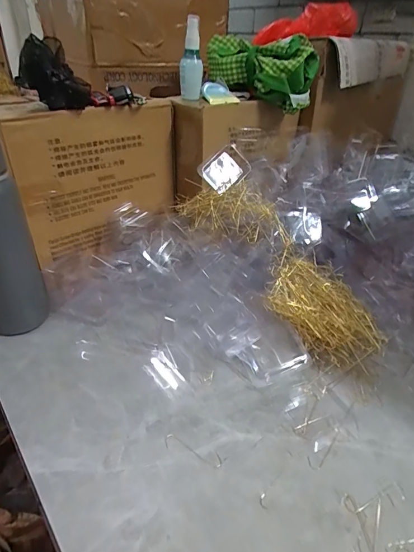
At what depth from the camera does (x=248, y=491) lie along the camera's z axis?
13.14 inches

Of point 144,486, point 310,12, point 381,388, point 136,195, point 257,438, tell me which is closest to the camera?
point 144,486

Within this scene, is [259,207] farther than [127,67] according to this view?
No

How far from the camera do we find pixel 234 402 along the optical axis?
41.9 cm

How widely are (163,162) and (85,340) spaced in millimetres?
341

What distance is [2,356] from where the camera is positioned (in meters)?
0.468

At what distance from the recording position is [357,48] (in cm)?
70.9

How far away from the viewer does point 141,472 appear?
345 mm

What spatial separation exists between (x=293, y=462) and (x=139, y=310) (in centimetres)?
30.2

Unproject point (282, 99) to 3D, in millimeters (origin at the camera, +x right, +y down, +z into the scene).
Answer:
(140, -326, 647)

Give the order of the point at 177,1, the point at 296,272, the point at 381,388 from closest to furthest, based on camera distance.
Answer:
the point at 381,388 → the point at 296,272 → the point at 177,1

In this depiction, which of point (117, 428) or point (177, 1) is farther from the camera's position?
point (177, 1)

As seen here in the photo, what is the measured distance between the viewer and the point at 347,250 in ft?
2.147

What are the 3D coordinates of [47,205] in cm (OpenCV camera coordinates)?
(-24.1, -10.6, 52.9)

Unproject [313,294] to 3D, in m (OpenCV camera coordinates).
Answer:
(0.148, 0.025, 0.487)

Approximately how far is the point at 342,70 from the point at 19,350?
74.6 cm

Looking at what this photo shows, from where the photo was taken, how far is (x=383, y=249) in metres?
0.648

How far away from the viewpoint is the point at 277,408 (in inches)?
16.24

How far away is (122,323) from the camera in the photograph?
528 millimetres

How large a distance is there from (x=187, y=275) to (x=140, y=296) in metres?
0.087

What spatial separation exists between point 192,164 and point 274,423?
18.06 inches

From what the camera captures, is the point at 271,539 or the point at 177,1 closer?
the point at 271,539

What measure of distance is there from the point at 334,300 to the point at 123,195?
38.8 centimetres
